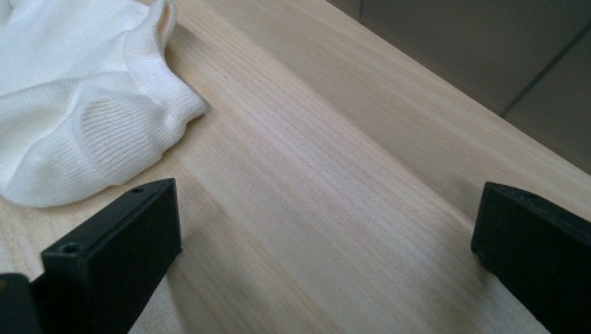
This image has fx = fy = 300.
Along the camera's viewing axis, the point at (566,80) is 92 millimeters out.
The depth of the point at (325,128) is 116 millimeters.
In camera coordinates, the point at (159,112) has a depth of 107 millimeters.
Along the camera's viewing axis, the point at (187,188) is 105 millimeters out.
